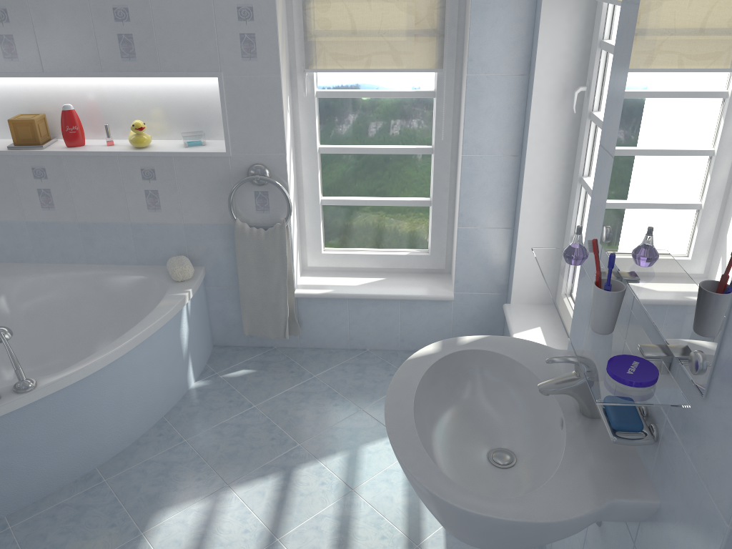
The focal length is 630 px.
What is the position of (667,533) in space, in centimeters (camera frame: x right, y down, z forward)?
(55, 47, 115)

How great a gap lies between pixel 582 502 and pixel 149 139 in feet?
7.81

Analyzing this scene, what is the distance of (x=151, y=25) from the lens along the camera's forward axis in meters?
2.56

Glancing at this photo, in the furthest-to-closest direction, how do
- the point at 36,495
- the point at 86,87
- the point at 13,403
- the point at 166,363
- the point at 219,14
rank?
1. the point at 86,87
2. the point at 166,363
3. the point at 219,14
4. the point at 36,495
5. the point at 13,403

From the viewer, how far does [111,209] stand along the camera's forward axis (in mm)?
2937

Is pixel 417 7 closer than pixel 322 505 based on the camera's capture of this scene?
No

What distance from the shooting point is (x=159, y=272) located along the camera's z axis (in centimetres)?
298

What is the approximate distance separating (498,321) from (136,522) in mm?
1794

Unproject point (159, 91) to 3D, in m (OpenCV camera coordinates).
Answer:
(-0.94, -0.83, 2.87)

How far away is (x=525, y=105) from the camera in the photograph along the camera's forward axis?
2607 millimetres

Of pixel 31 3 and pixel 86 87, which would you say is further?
pixel 86 87

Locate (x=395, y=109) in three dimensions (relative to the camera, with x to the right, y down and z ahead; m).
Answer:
(0.13, -0.74, 2.85)

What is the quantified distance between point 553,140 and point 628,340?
1.55 meters

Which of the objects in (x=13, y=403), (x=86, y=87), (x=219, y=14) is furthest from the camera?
(x=86, y=87)

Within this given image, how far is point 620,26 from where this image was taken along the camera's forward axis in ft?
4.80

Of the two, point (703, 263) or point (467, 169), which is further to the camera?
point (467, 169)

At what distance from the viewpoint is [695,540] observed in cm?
104

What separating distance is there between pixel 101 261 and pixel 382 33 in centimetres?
170

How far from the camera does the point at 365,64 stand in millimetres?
2741

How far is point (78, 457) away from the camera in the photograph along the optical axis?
7.84 feet

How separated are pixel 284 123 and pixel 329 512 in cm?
157

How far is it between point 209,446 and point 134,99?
5.21ft

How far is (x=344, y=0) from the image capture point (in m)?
2.63
